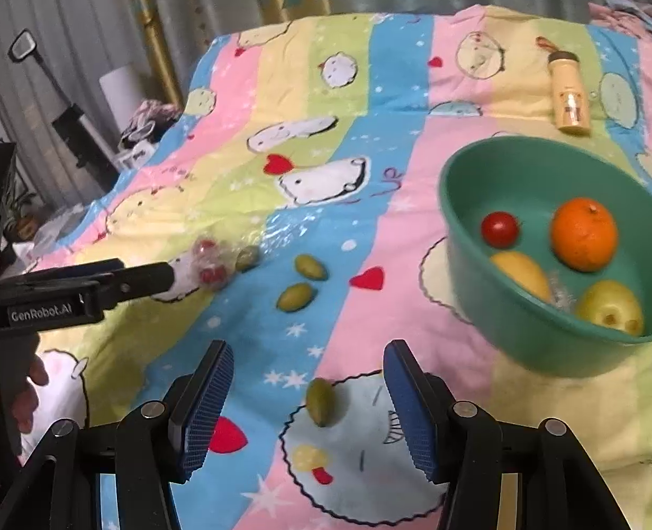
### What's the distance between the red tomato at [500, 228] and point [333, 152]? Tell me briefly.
Best guess: 0.292 m.

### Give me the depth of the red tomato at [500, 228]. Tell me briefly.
0.241 m, roughly.

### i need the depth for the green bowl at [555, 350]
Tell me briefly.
0.133 m from the camera.

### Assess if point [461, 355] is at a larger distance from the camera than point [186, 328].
no

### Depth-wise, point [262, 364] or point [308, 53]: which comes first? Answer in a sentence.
I'd say point [262, 364].

